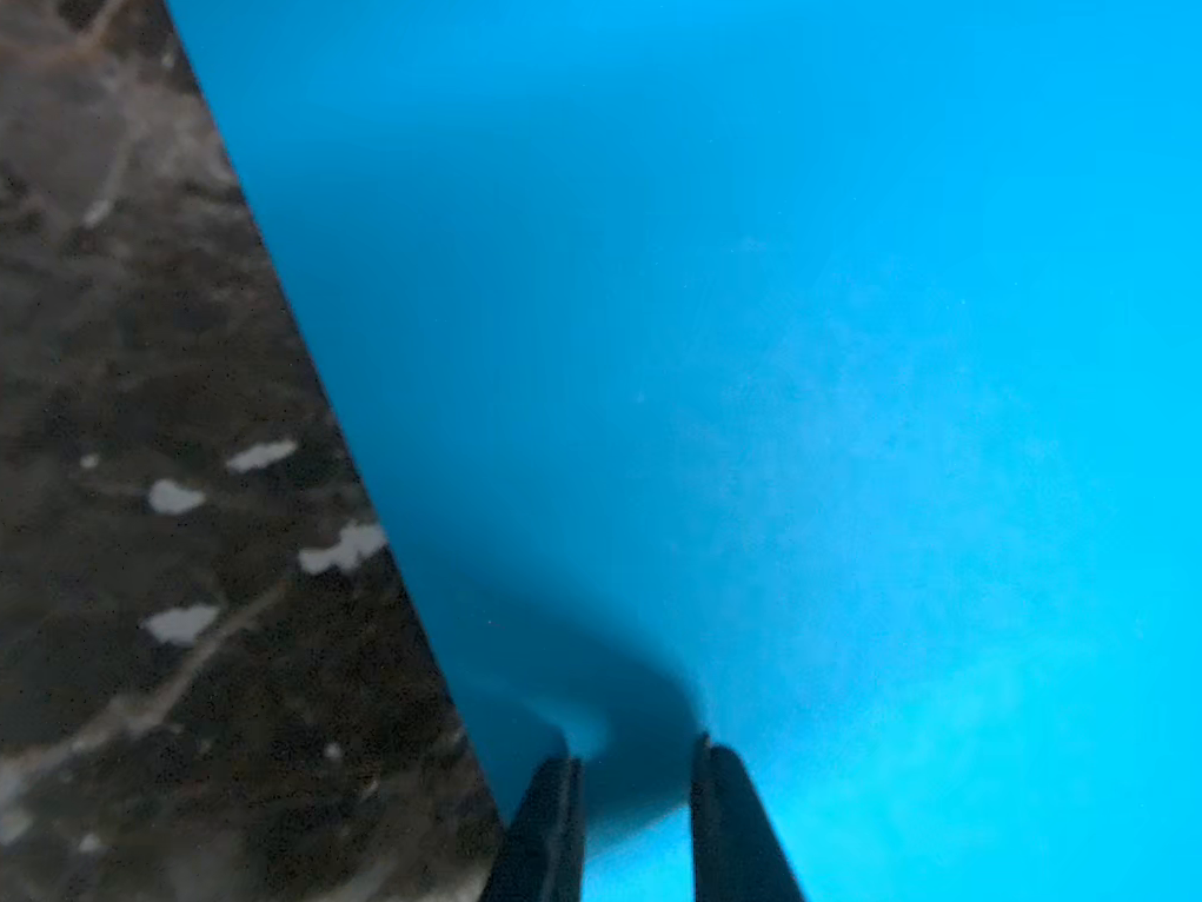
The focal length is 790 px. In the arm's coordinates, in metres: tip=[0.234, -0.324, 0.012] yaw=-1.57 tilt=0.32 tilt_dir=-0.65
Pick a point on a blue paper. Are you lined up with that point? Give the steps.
Blue paper: pixel (1001, 137)
Where the gripper would land: (624, 783)
Gap right in the image: about 0.038 m
Gap up in the image: about 0.070 m
Image right, in the arm's axes = (cos(yaw), sin(yaw)) = (cos(-1.57), sin(-1.57)) = (0.001, -1.000)
Image up, in the arm's axes = (-sin(yaw), cos(yaw)) = (1.000, 0.001)
Move = gap right * image right + gap up * image up = 0.038 * (0.001, -1.000) + 0.070 * (1.000, 0.001) = (0.070, -0.038) m
Goal = tip + move = (0.234, -0.324) + (0.070, -0.038) = (0.304, -0.362) m
Length of the move = sqrt(0.070^2 + (-0.038)^2) = 0.080 m
Lined up (within 0.02 m)? 0.080 >= 0.02, so no
